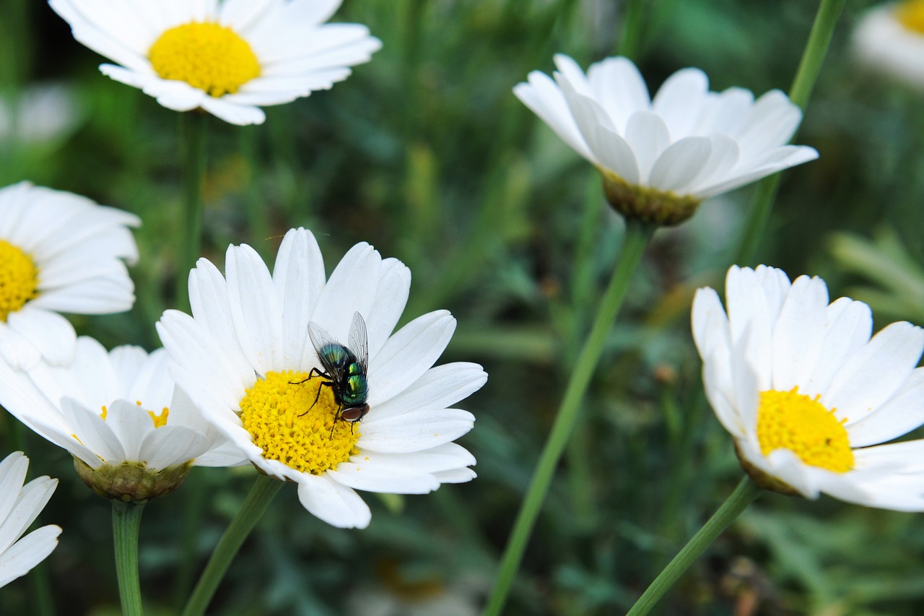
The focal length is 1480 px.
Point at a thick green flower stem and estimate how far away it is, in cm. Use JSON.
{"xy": [190, 199], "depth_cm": 14.3}
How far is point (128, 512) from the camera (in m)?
0.120
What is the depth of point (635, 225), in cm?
14.4
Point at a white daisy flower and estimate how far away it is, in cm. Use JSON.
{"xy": [301, 401], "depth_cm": 12.6}
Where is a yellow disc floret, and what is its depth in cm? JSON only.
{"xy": [297, 422], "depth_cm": 12.3}
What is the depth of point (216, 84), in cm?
14.6
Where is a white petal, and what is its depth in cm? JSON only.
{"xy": [297, 289], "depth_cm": 12.8}
